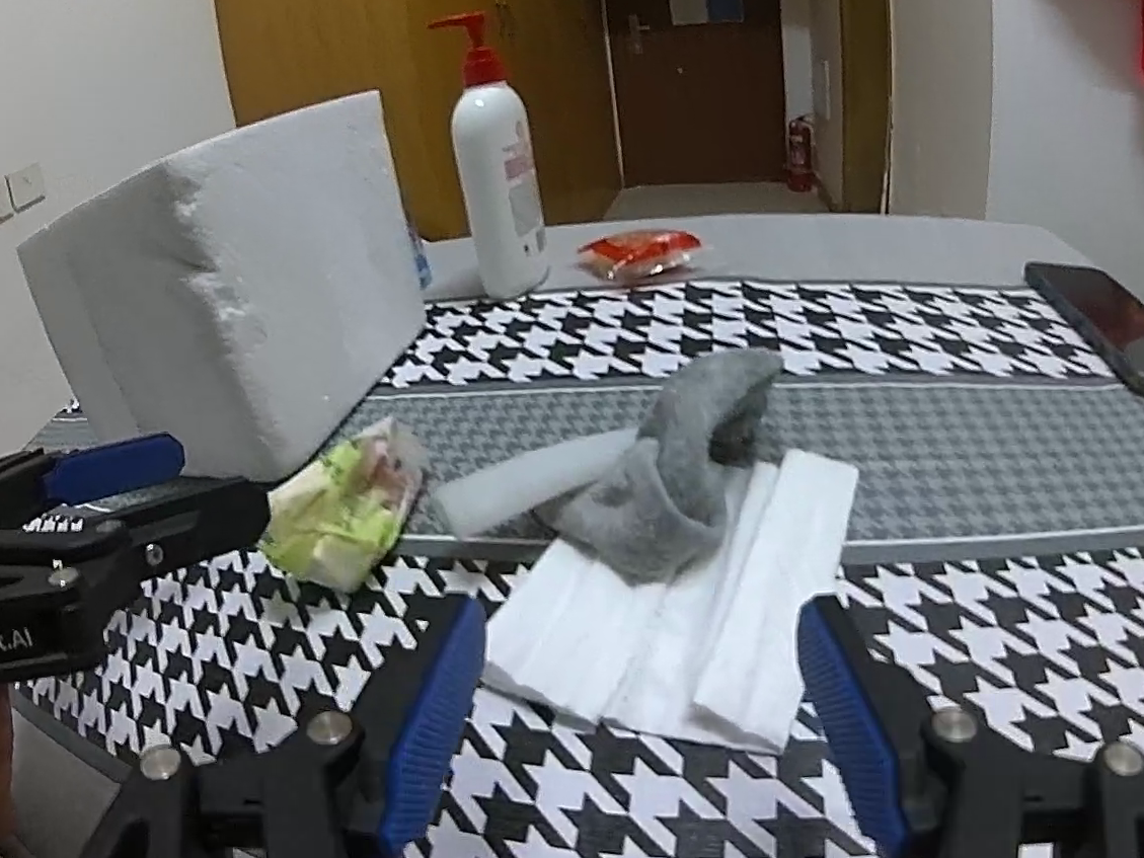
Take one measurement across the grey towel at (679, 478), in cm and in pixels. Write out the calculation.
Actual span ≈ 9.0 cm
Edges: (608, 564), (780, 359)
Apparent span = √((780 − 608)² + (564 − 359)²) = 268 px
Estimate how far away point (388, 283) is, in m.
0.34
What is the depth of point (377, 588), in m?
0.21
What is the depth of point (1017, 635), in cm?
16.2
